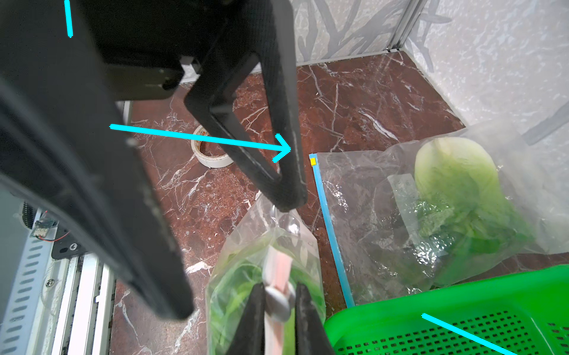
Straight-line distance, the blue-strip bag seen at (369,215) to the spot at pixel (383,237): 3.8 cm.
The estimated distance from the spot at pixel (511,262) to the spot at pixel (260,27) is 48.3 cm.
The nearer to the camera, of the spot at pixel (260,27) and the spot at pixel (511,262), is the spot at pixel (260,27).
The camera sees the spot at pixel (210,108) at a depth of 10.3 cm.
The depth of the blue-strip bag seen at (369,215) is 34.5 cm.
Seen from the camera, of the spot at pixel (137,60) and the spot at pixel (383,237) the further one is the spot at pixel (383,237).
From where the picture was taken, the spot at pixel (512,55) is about 37.5 cm away.
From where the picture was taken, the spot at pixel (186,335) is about 26.8 cm away.
